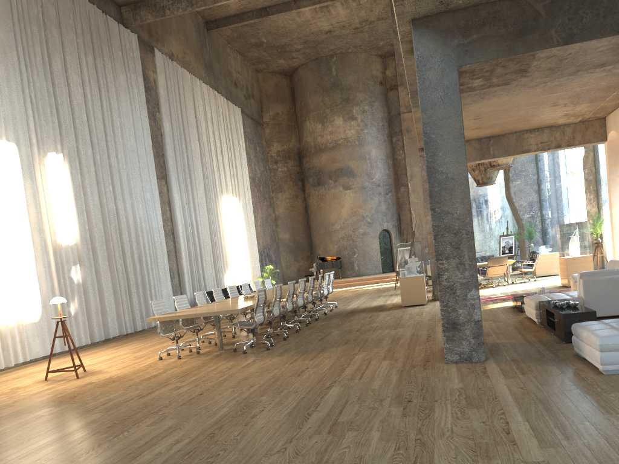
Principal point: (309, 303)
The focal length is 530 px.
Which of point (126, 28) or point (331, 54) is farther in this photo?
point (331, 54)

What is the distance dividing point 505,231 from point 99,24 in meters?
20.2

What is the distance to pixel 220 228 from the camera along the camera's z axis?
20.4m

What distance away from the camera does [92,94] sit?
1338 cm

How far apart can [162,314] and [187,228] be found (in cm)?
907

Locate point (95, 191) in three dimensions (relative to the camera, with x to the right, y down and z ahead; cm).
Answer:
(-529, -277, 1313)

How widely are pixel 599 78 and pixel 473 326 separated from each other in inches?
233

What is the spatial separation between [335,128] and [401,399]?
24.2m

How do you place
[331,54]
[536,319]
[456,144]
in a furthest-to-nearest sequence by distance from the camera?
1. [331,54]
2. [536,319]
3. [456,144]

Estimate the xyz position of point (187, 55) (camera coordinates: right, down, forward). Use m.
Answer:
(-4.50, -9.15, 19.55)

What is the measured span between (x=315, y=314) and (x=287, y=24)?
16.1 m

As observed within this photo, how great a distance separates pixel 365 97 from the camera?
88.5 feet

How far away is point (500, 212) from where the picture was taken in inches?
1035

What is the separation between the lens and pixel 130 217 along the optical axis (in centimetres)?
1461

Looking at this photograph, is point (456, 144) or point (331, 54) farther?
point (331, 54)

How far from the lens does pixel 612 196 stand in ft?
40.9

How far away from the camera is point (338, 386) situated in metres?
5.67

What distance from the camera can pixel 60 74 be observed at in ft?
40.4

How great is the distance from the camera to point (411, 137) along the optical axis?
20.0 metres

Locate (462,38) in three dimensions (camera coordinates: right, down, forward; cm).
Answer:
(165, -286, 573)

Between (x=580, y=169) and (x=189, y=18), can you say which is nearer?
(x=189, y=18)

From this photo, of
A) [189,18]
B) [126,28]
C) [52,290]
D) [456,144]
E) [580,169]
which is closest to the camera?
[456,144]

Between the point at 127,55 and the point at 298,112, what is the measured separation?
14.5 m
